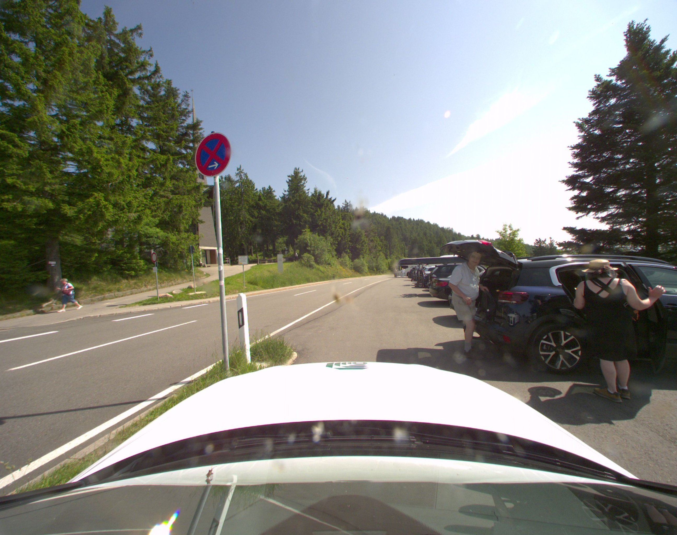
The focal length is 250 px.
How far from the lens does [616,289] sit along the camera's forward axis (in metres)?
2.80

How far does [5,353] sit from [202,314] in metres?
4.57

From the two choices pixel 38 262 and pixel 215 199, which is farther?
pixel 38 262

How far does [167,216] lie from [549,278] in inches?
1013

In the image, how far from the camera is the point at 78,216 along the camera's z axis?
12799 mm

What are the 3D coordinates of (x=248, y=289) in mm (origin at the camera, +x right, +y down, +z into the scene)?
(-8082, 2021, 21676)

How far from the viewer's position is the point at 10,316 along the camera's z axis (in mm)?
11906

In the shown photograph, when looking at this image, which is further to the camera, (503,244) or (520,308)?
(503,244)

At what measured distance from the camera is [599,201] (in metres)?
11.1

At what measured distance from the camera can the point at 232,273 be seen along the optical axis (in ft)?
97.4

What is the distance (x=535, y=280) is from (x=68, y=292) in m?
19.5

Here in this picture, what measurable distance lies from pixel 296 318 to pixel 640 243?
13.6 m

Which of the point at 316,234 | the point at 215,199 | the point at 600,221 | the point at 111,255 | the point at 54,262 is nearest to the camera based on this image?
the point at 215,199

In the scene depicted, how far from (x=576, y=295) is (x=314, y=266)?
40.1m

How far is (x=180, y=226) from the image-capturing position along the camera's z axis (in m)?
23.4

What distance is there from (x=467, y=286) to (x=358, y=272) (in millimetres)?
60867

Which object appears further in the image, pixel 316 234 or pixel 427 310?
pixel 316 234

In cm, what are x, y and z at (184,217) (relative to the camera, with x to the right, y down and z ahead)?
(-1427, -432, 2269)

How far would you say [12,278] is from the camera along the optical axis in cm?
1273

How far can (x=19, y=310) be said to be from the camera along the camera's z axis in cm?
1242

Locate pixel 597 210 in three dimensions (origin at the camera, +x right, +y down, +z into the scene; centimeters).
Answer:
(1095, -236, 1092)

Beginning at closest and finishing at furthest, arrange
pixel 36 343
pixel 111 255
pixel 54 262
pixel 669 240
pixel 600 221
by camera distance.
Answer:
pixel 36 343
pixel 669 240
pixel 600 221
pixel 54 262
pixel 111 255

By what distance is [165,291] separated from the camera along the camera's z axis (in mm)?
18505
